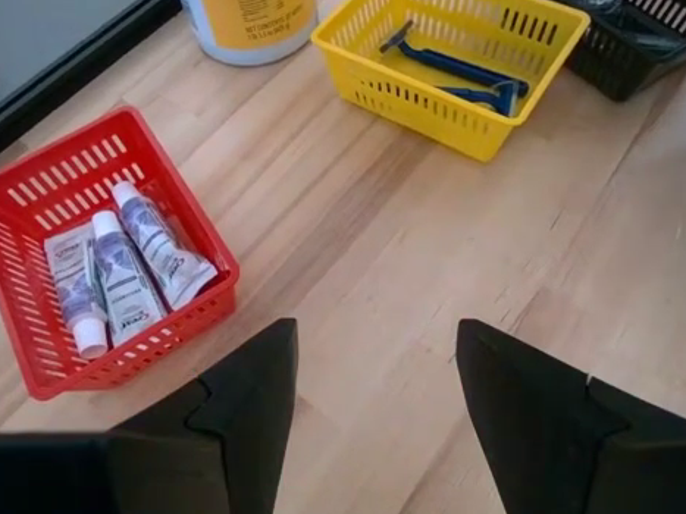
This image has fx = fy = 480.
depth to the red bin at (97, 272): 11.5 inches
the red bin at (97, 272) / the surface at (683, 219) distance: 14.5 inches
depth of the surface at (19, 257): 11.1 inches
